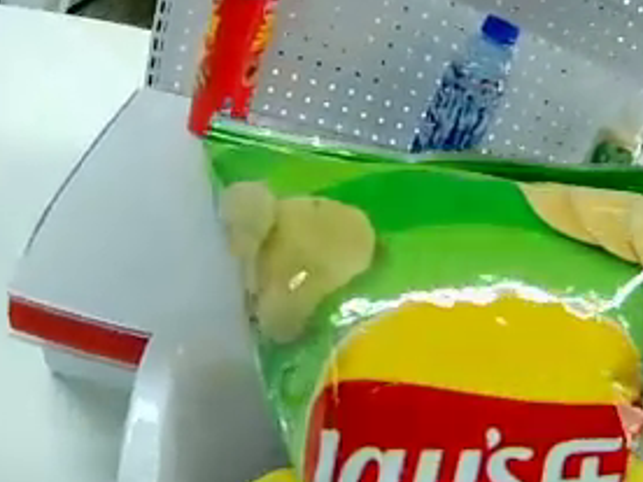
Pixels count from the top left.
Depth-wise, how much farther is the white counter at (143, 231) than pixel (322, 324)?
=> 32.2 cm behind.
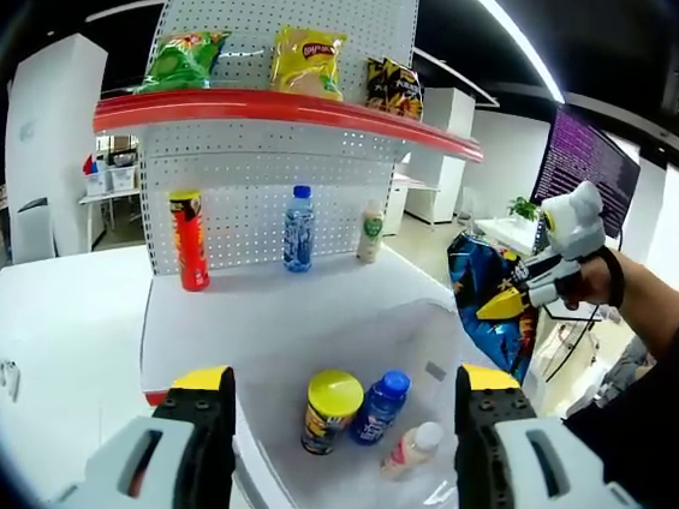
Depth-wise, how much farther is the green-labelled bottle at (371, 233) than the blue bottle at (379, 406)?
=> 36.9 cm behind.
